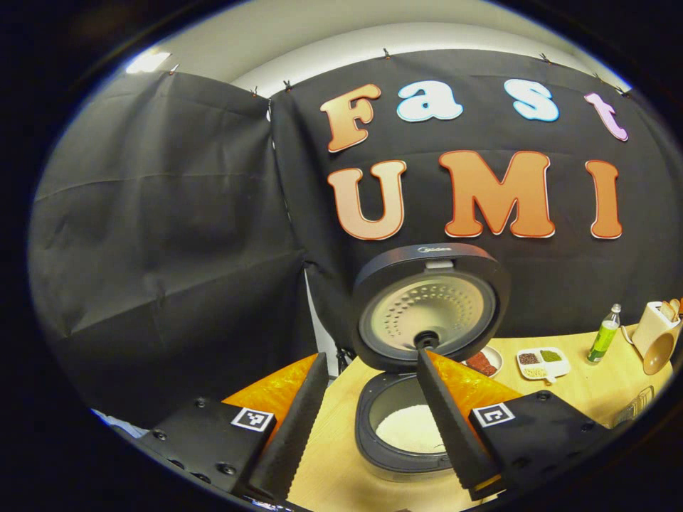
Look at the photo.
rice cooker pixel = (406, 427)
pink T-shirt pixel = Pink T-shirt not visible.
